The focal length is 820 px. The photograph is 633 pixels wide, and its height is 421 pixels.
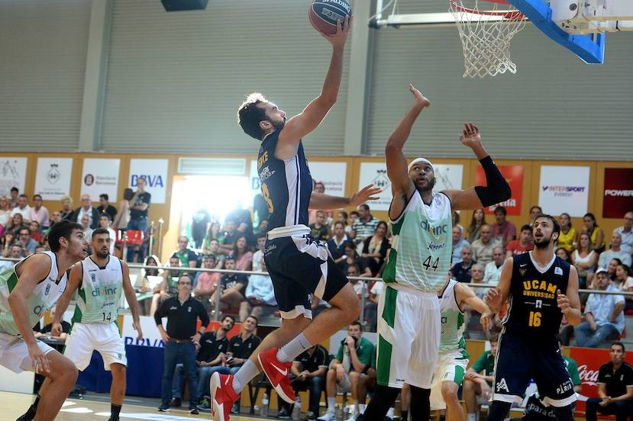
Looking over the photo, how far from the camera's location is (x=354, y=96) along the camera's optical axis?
61.8 feet

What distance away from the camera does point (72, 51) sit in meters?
21.7

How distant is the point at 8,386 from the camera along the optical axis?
1341cm

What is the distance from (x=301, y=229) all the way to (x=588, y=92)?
13.2 m

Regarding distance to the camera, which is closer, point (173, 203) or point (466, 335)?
point (466, 335)

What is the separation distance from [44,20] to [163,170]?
576cm

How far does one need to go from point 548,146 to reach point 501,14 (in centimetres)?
889

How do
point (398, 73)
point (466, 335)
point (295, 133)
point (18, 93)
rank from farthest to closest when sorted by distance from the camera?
point (18, 93)
point (398, 73)
point (466, 335)
point (295, 133)

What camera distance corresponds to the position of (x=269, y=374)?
573 cm

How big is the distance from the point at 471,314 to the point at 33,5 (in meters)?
16.1

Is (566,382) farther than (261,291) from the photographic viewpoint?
No

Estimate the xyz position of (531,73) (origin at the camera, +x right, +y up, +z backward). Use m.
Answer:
(4.64, 2.96, -17.79)

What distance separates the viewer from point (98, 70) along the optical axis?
21.1 m

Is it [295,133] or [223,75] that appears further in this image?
[223,75]

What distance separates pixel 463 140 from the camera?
6.39 m

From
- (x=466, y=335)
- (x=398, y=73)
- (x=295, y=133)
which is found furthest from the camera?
(x=398, y=73)

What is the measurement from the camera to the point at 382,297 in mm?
6143

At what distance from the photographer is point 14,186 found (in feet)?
70.1

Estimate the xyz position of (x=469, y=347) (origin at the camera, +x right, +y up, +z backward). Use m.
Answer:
(2.23, -1.99, -11.99)

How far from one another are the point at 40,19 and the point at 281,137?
18472 millimetres

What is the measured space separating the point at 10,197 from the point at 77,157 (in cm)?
197

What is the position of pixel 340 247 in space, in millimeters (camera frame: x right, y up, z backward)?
(408, -638, -14189)

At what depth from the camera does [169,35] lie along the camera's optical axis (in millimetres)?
21056
